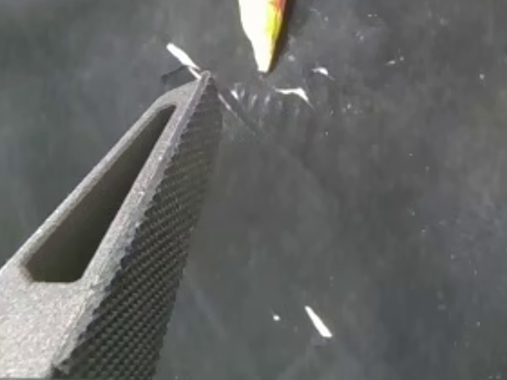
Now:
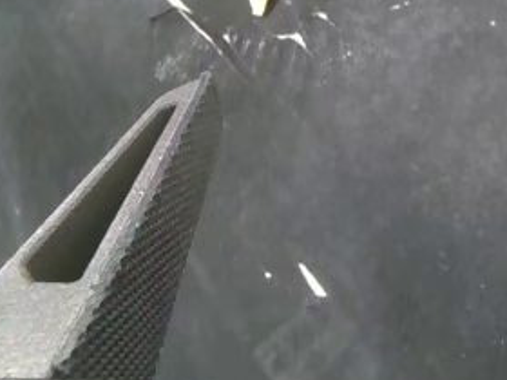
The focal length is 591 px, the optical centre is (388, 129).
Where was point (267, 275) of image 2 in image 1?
[275, 318]
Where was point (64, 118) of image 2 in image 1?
[81, 171]
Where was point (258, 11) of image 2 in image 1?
[263, 68]
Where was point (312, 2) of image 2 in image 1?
[313, 59]
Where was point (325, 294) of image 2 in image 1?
[330, 334]
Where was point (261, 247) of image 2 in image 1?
[269, 290]
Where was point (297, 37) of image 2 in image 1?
[300, 91]
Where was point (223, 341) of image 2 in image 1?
out of view
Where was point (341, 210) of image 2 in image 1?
[344, 255]
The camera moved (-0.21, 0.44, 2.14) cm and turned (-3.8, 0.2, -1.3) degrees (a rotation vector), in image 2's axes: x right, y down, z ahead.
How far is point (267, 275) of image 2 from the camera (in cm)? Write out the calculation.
Same point in image 1: (275, 318)
Lens distortion: small
Without the rotation = (275, 318) rotated by (3.8, -0.2, 1.3) degrees = (271, 273)
Parallax in x = 271 - 267 = 4 px, too small to triangulate
Depth by eye ~ 28.5 cm
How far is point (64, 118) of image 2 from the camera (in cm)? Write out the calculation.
Same point in image 1: (81, 171)
Lens distortion: small
Without the rotation = (81, 171) rotated by (3.8, -0.2, 1.3) degrees = (79, 125)
Parallax in x = 79 - 64 = 15 px
Pixels from centre = 79 - 388 = -309 px
Depth = (focal length * move right - pixels from centre * move ahead) / parallax = (591 * (-0.21) - (-309) * 2.14) / 15 = (-124.11 - (-661.26)) / 15 = 537.15 / 15 = 35.8 cm
